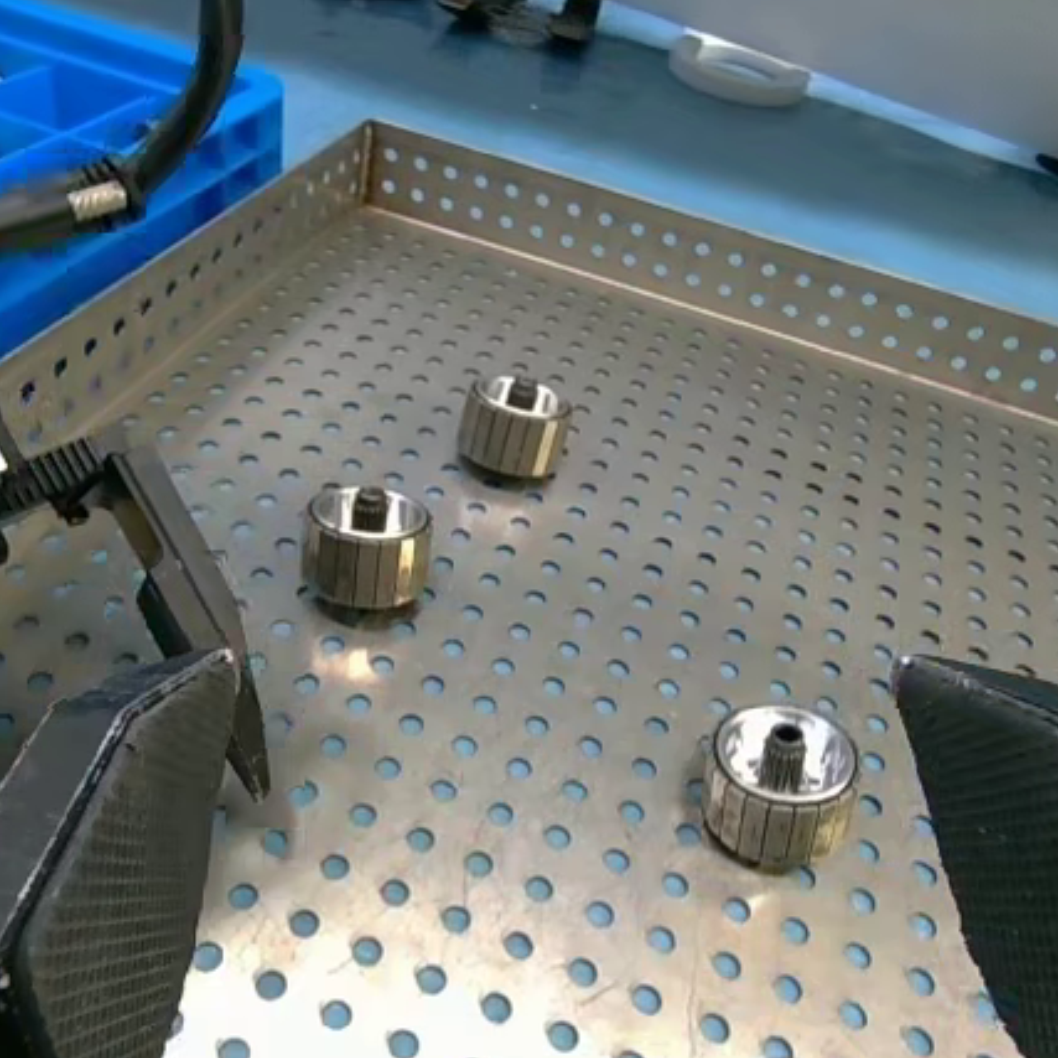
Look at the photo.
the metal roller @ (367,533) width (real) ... 3.4 cm
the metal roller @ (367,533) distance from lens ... 26.1 cm
